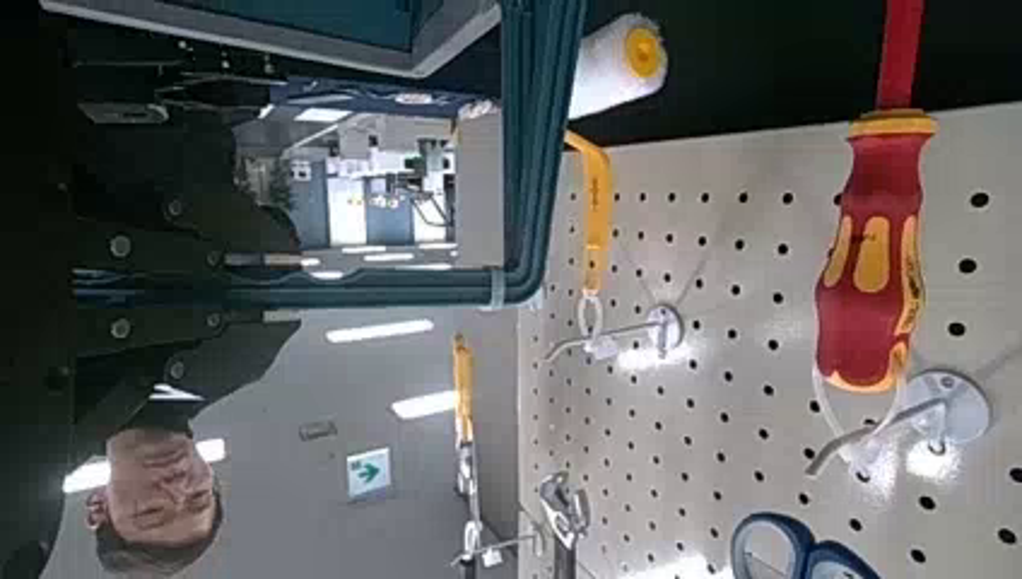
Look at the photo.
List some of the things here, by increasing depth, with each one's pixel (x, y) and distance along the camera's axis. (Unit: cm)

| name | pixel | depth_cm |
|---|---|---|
| red yellow screwdriver | [868, 295] | 18.2 |
| metal pegboard hook | [948, 408] | 24.1 |
| white paint roller | [625, 61] | 27.2 |
| yellow handled tool | [596, 162] | 31.5 |
| metal pegboard hook | [664, 324] | 38.8 |
| metal pegboard hook | [536, 536] | 59.7 |

